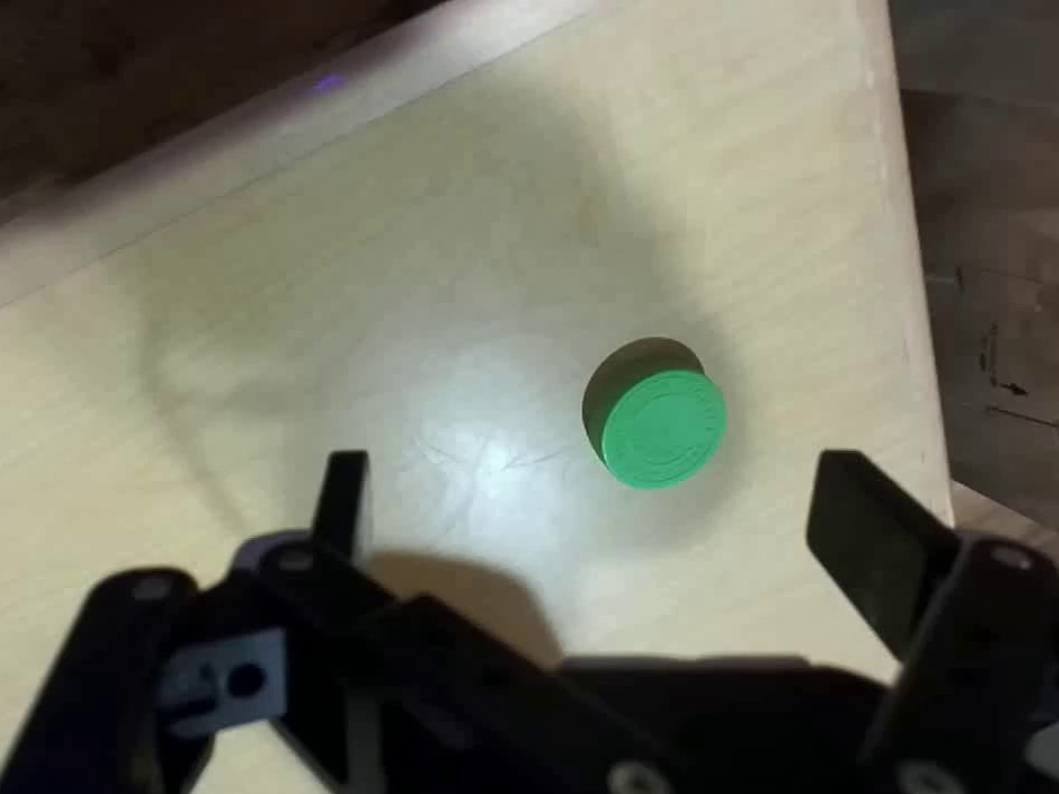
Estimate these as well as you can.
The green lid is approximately 7.1 cm in width.
